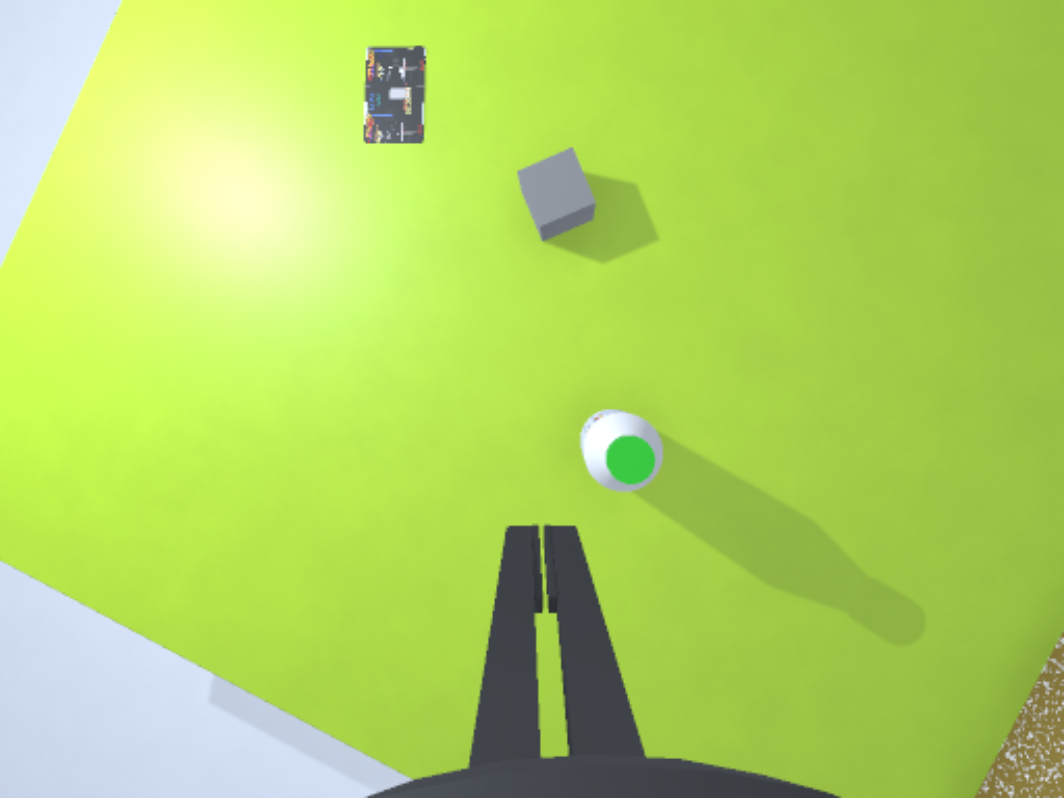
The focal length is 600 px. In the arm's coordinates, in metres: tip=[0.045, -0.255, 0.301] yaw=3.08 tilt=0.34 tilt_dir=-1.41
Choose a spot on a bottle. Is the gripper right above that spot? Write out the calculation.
Bottle: at (624, 451)
Where the gripper would land: (558, 428)
Gap right in the picture ≈ 0.042 m
Gap up in the picture ≈ -0.005 m
Picture right, in the arm's axes = (cos(yaw), sin(yaw)) = (cos(3.08), sin(3.08)) = (-0.998, 0.062)
Picture up, in the arm's axes = (-sin(yaw), cos(yaw)) = (-0.062, -0.998)
Move = gap right · picture right + gap up · picture up = 0.042 · (-0.998, 0.062) + (-0.005) · (-0.062, -0.998) = (-0.042, 0.008) m
Goal = tip + move = (0.045, -0.255) + (-0.042, 0.008) = (0.003, -0.247) m
Length of the move = √((-0.042)² + 0.008²) = 0.043 m
Lined up (within 0.02 m)? 0.043 ≥ 0.02, so no
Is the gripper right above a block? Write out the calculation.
Block: at (557, 194)
Where the gripper would land: (558, 428)
Gap right in the picture ≈ -0.001 m
Gap up in the picture ≈ 0.191 m
Picture right, in the arm's axes = (cos(yaw), sin(yaw)) = (cos(3.08), sin(3.08)) = (-0.998, 0.062)
Picture up, in the arm's axes = (-sin(yaw), cos(yaw)) = (-0.062, -0.998)
Move = gap right · picture right + gap up · picture up = -0.001 · (-0.998, 0.062) + 0.191 · (-0.062, -0.998) = (-0.011, -0.191) m
Goal = tip + move = (0.045, -0.255) + (-0.011, -0.191) = (0.034, -0.446) m
Length of the move = √((-0.011)² + (-0.191)²) = 0.191 m
Lined up (within 0.02 m)? 0.191 ≥ 0.02, so no
